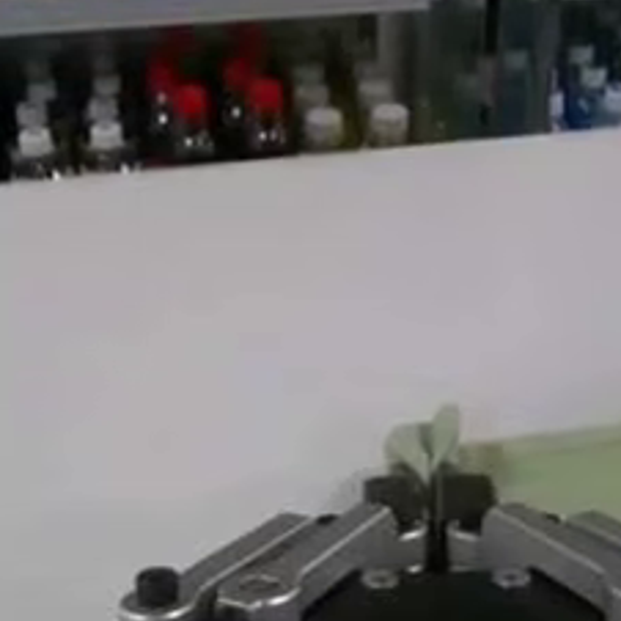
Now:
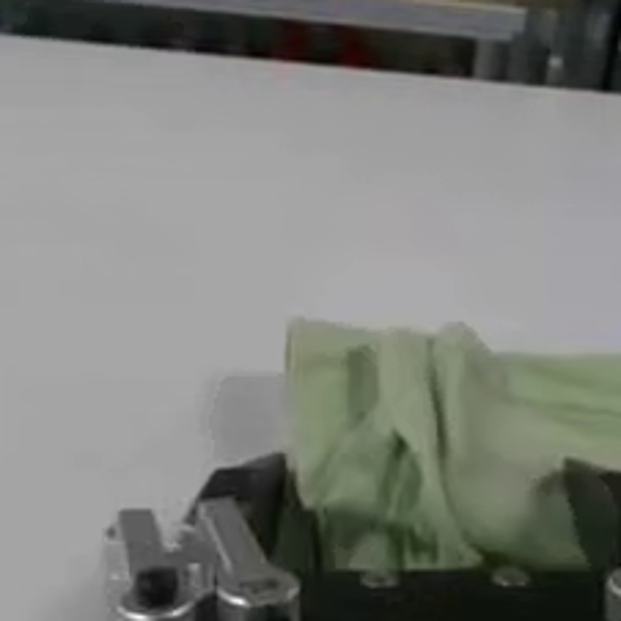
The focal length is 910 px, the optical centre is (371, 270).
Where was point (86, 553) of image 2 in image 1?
out of view
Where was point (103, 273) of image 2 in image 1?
out of view
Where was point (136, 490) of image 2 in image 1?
out of view
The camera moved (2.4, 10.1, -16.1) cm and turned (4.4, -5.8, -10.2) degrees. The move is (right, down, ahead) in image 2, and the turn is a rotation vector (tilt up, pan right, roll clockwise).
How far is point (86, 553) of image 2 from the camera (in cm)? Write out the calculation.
Match in image 1: out of view, so can't triangulate
Estimated depth ≈ 21.4 cm
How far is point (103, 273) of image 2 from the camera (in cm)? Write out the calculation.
Match in image 1: out of view, so can't triangulate
Estimated depth ≈ 31.8 cm
